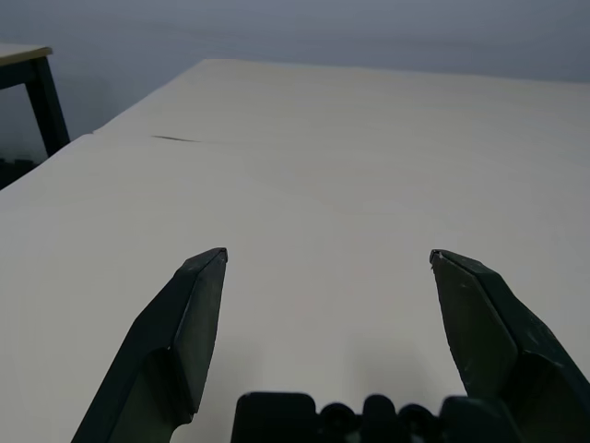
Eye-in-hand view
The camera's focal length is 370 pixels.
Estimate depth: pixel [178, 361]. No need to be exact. ~7 cm
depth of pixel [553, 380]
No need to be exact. ~7 cm
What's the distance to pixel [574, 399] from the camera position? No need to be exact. ~6 cm
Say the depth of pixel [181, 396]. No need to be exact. ~8 cm
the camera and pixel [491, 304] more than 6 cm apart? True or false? true
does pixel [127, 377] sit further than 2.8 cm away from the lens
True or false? true
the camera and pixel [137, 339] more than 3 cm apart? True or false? true
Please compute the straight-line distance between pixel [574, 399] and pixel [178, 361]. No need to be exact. ~7 cm
